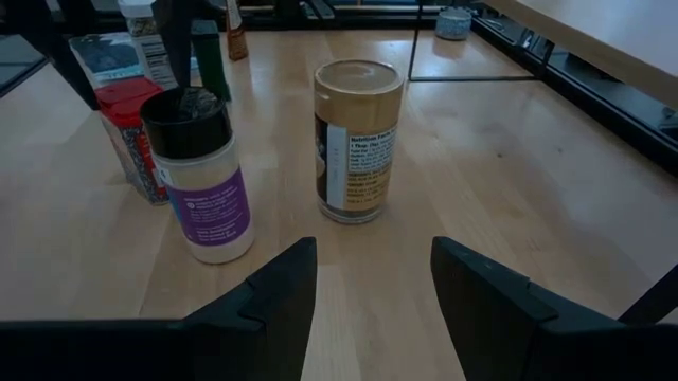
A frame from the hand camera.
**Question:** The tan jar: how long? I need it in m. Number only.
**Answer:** 0.122

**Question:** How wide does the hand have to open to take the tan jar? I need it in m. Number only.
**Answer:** 0.055

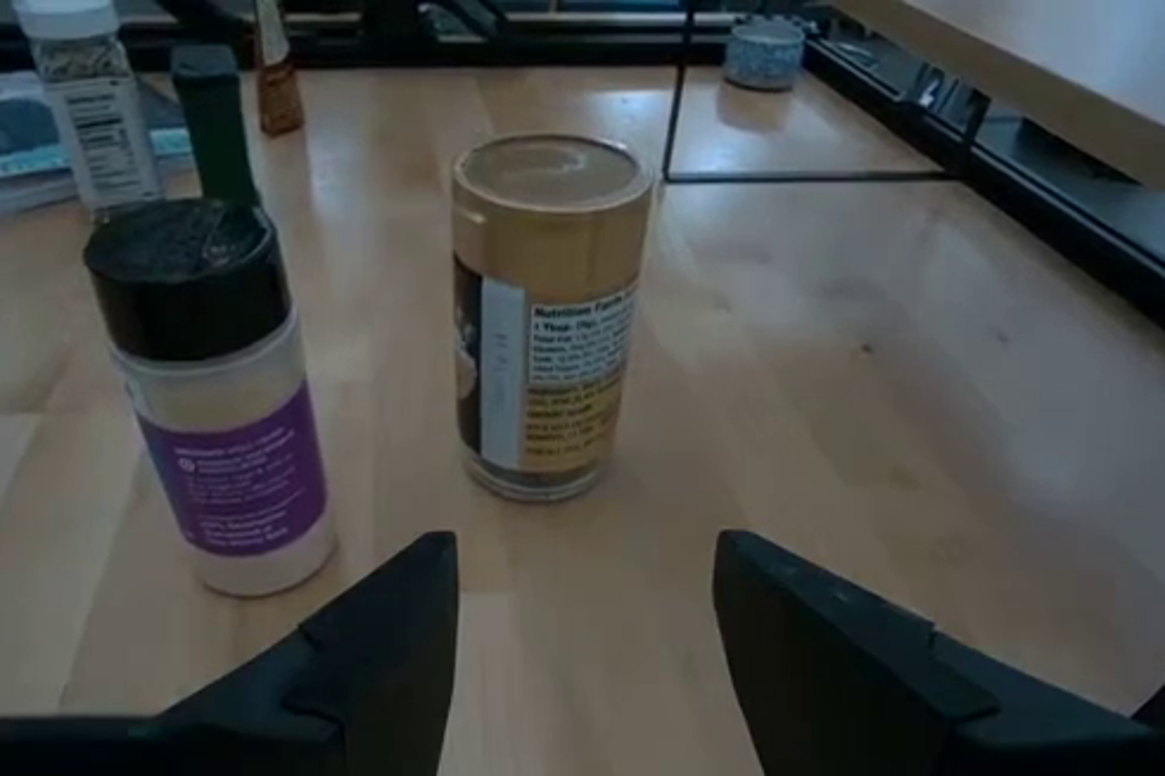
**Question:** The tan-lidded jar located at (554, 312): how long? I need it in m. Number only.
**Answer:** 0.121

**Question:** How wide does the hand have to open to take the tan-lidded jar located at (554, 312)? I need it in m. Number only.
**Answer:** 0.055

